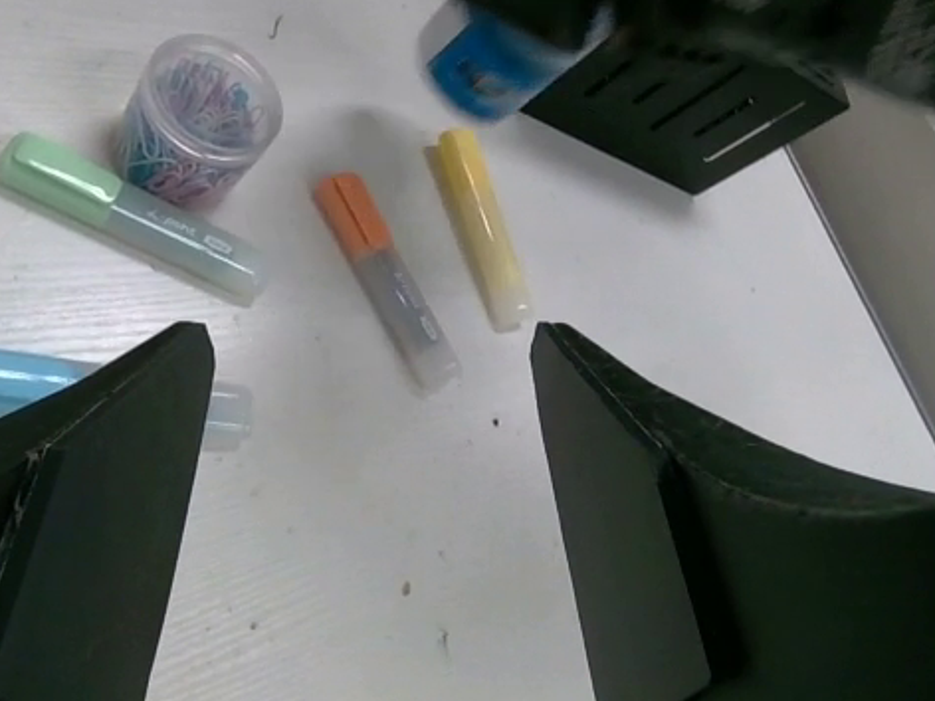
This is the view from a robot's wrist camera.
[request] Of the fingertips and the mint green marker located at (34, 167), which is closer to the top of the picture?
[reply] the mint green marker located at (34, 167)
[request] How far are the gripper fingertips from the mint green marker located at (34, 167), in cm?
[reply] 21.2 cm
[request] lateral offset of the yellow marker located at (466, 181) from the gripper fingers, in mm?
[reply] right by 45 mm
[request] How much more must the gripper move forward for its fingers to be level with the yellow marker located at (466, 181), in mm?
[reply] 230 mm
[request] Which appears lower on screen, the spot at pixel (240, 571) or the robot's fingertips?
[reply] the spot at pixel (240, 571)
